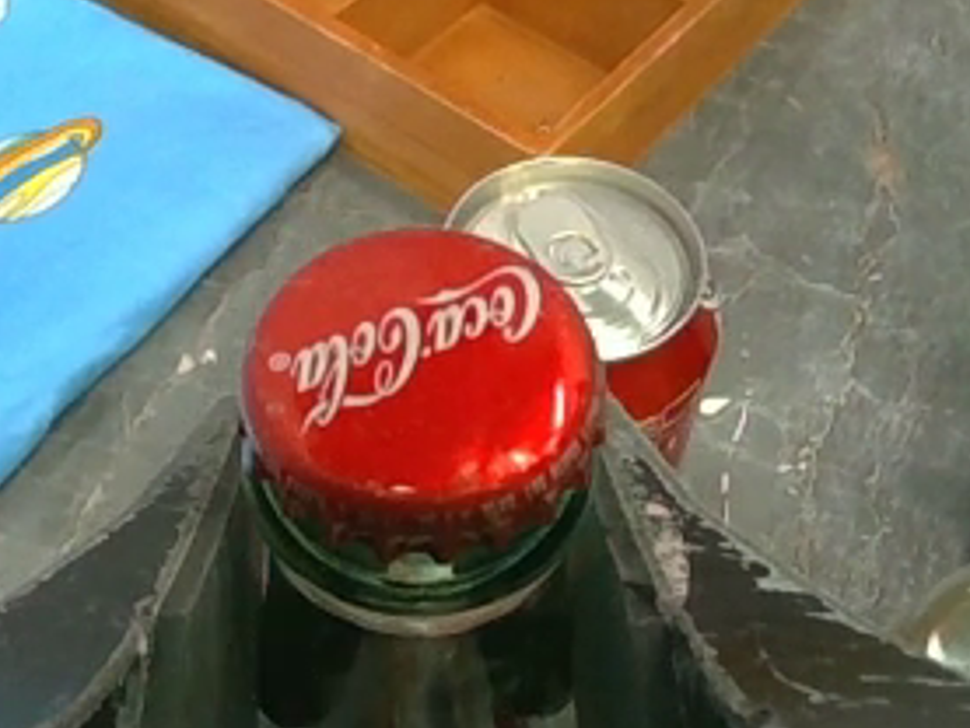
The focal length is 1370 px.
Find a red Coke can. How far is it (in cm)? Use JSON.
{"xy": [600, 225], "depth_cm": 28.4}
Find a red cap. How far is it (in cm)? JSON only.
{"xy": [418, 372], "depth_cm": 10.0}
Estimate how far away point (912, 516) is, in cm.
37.3
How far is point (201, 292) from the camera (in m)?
0.41
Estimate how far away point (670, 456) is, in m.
0.30
